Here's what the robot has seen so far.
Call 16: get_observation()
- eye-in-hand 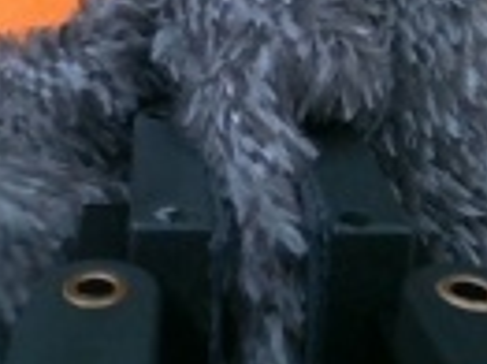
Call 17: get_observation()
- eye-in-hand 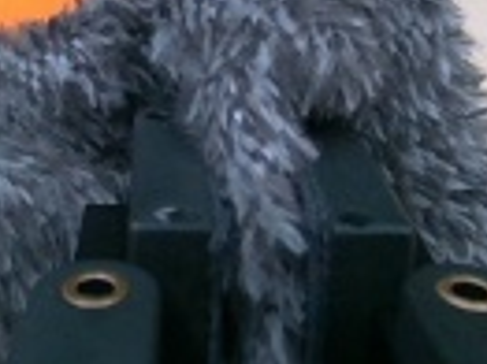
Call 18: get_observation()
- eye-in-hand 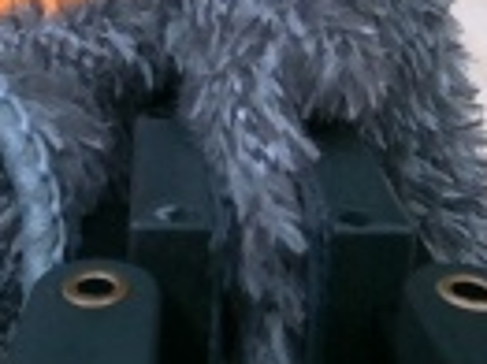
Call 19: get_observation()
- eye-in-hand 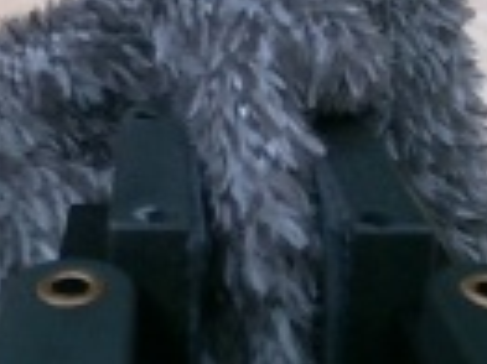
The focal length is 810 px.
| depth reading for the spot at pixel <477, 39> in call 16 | 10 centimetres. |
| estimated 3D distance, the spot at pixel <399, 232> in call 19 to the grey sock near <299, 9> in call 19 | 3 centimetres. |
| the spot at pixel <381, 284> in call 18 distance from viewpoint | 8 centimetres. |
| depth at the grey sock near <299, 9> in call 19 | 9 centimetres. |
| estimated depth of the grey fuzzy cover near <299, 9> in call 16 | 9 centimetres. |
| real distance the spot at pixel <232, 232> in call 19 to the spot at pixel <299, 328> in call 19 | 1 centimetre. |
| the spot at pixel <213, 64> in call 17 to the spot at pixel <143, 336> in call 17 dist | 4 centimetres. |
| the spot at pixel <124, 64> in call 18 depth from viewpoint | 9 centimetres. |
